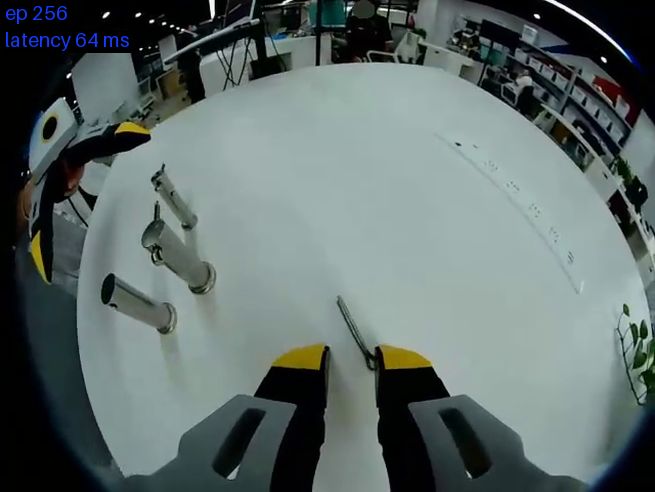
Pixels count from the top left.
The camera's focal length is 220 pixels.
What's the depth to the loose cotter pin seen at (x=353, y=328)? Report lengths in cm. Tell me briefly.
Approximately 12.9 cm.

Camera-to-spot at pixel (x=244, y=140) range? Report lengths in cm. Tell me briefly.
Around 23.1 cm.

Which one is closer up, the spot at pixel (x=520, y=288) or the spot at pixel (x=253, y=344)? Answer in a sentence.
That's the spot at pixel (x=253, y=344).

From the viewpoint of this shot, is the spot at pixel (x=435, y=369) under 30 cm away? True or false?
True.

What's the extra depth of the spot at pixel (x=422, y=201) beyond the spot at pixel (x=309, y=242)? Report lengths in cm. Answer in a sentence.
The gap is 2.4 cm.

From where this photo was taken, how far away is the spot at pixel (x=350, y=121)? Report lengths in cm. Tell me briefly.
About 25.3 cm from the camera.

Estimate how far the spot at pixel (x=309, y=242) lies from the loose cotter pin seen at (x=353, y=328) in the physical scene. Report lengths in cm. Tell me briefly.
Roughly 7.0 cm.

